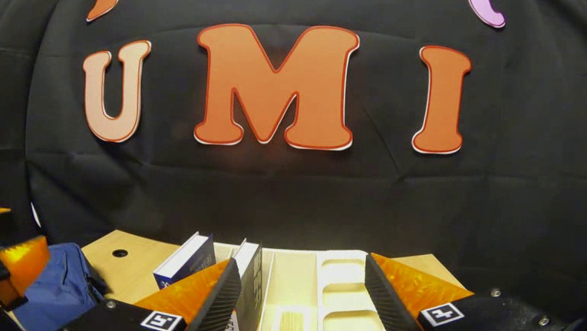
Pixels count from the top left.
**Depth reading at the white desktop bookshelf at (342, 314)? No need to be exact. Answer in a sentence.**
That's 31 cm.

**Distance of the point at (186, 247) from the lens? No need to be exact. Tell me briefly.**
Maybe 33 cm.

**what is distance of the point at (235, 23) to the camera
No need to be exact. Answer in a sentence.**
The depth is 46 cm.

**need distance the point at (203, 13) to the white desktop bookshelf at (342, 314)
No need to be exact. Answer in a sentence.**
I'd say 74 cm.

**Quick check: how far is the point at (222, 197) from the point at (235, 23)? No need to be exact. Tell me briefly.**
Straight line: 47 cm.

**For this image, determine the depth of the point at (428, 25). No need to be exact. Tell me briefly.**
46 cm or so.

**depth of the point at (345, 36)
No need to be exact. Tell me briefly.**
45 cm, roughly.

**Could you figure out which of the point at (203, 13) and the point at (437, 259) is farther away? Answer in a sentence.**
That's the point at (437, 259).

